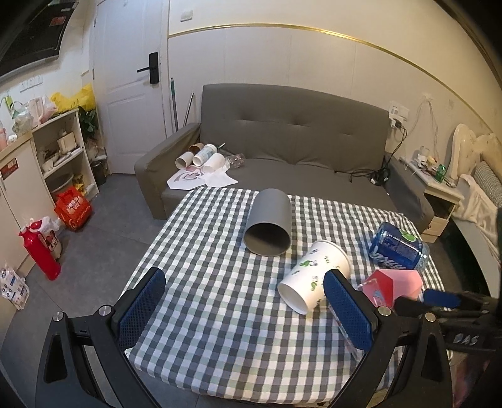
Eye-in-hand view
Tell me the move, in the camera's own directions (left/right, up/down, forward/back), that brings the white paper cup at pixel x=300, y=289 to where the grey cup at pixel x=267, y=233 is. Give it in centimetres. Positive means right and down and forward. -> [-2.2, -5.1, 13.4]
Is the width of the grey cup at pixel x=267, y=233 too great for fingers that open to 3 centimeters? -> yes
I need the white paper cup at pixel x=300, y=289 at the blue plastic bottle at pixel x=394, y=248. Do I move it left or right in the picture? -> right
